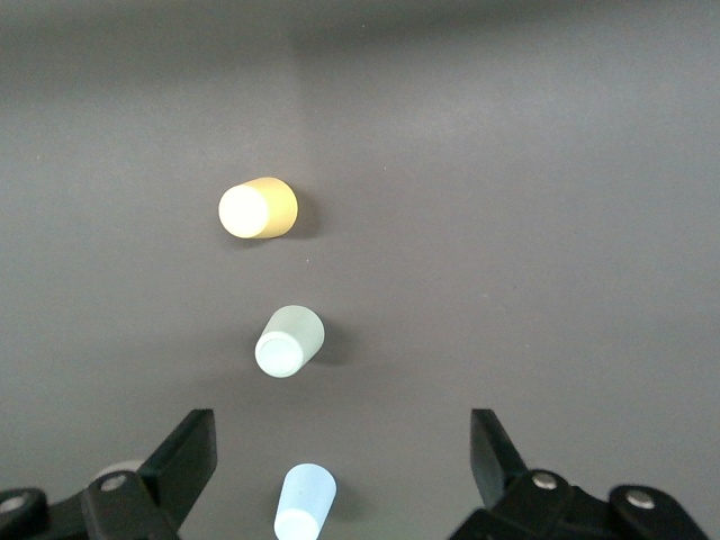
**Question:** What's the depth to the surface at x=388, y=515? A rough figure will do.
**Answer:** That's 62 centimeters.

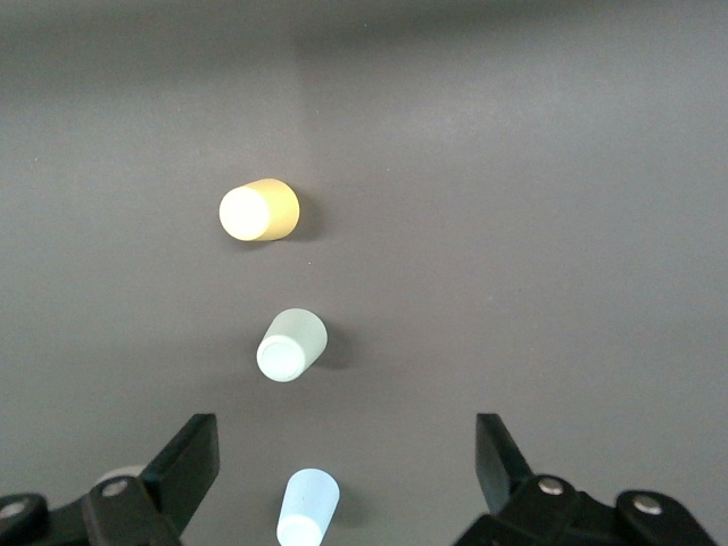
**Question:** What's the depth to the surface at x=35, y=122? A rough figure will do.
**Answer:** That's 55 centimeters.

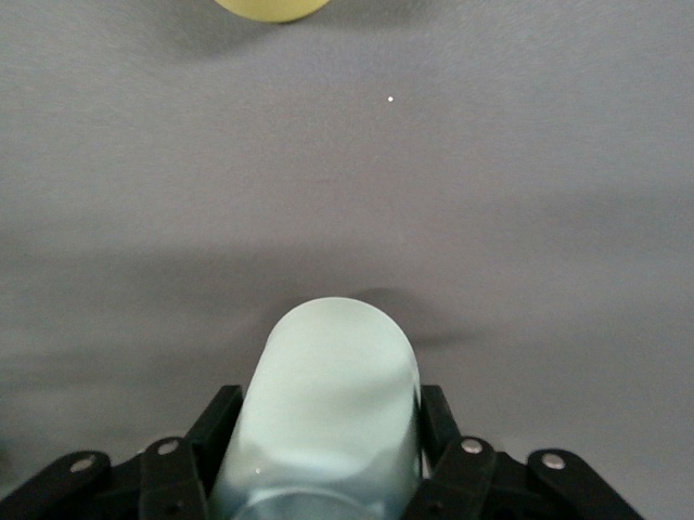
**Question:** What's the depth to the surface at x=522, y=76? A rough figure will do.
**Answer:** That's 17 centimeters.

